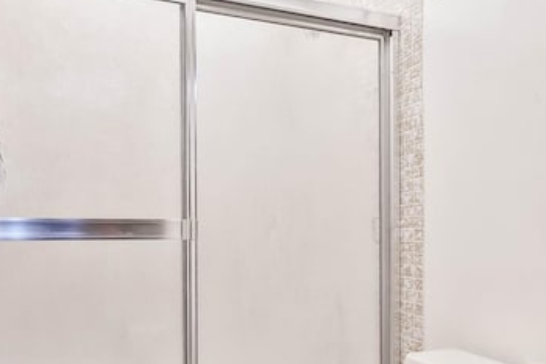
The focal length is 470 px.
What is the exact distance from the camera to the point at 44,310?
1.17m

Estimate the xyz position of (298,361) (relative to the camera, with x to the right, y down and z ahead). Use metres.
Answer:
(0.08, 0.58, 1.51)

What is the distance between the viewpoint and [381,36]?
171 centimetres

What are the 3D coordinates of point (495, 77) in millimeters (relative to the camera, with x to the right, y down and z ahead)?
(559, -263, 1305)

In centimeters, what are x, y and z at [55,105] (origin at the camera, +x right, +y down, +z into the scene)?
(-58, -20, 121)

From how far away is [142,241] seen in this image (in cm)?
129

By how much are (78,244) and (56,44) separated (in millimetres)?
536

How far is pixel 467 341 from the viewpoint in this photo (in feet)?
4.37

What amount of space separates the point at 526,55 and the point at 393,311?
2.85 feet

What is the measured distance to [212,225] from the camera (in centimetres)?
140

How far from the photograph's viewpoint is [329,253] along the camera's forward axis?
1.58 metres

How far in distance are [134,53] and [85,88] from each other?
17 cm

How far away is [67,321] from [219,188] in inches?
22.4

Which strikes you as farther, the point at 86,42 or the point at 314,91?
the point at 314,91

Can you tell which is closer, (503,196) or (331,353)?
(503,196)

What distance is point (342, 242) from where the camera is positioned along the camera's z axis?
1.60 metres

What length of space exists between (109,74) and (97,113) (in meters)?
0.12

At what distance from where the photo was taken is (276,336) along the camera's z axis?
1480 millimetres

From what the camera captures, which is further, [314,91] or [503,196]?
[314,91]

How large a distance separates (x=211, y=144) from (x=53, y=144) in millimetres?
446

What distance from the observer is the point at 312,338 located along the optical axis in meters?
1.53
